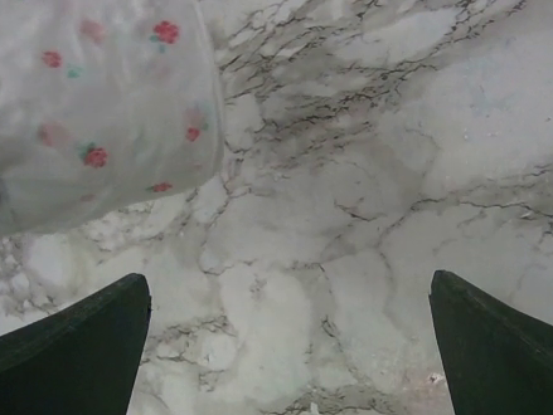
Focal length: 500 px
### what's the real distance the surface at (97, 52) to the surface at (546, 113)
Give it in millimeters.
My estimate is 194 mm.

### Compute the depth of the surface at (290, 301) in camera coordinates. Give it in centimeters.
The surface at (290, 301) sits about 31.3 cm away.

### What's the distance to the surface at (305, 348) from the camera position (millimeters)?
The depth is 302 mm.

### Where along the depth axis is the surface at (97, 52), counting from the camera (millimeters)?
Roughly 179 mm from the viewpoint.

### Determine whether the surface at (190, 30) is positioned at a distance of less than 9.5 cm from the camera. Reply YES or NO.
NO

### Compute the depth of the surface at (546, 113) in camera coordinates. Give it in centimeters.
Roughly 22.3 cm from the viewpoint.

